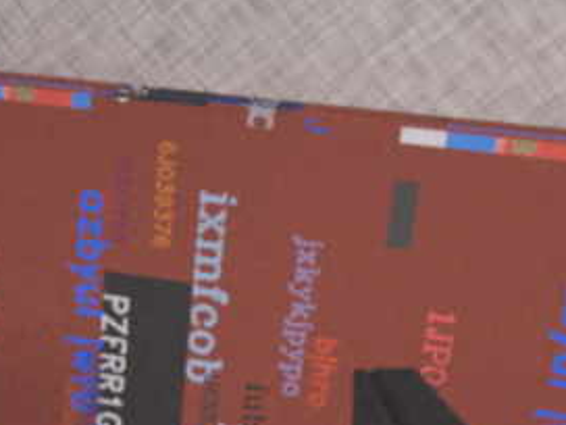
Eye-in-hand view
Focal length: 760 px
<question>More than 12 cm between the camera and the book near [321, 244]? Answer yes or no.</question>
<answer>Yes</answer>
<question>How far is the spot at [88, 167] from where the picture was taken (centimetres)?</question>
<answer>About 17.4 cm</answer>
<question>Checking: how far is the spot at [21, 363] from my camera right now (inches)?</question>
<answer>About 7.4 in</answer>
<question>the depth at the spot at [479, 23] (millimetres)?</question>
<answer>About 179 mm</answer>
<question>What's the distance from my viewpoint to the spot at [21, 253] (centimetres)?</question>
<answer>About 18.1 cm</answer>
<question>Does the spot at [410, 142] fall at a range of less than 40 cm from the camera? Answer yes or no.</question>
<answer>Yes</answer>
